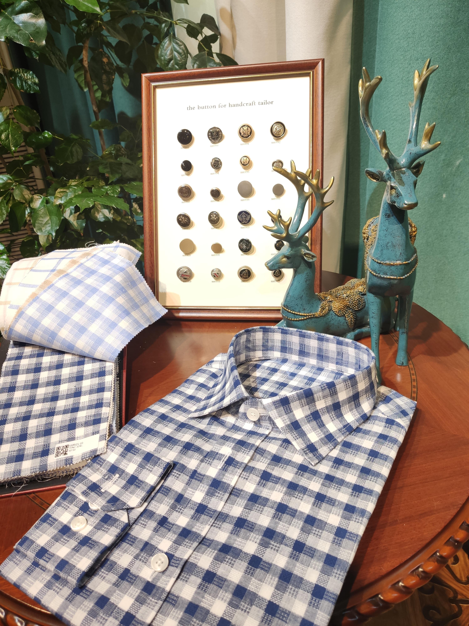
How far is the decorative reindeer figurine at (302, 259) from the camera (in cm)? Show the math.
Edges: (292, 161), (331, 334)
Physical size ≈ 20.7 cm
Size in the image = sqrt((331 - 292)^2 + (334 - 161)^2) = 177 px
Focal length ≈ 490 px
Distance = focal length * physical size / size in the image = 490 * 20.7 / 177 = 57.3 cm
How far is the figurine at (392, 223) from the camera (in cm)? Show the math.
Edges: (370, 77), (378, 379)
Physical size ≈ 30.7 cm
Size in the image = sqrt((378 - 370)^2 + (379 - 77)^2) = 302 px
Distance = focal length * physical size / size in the image = 490 * 30.7 / 302 = 49.8 cm
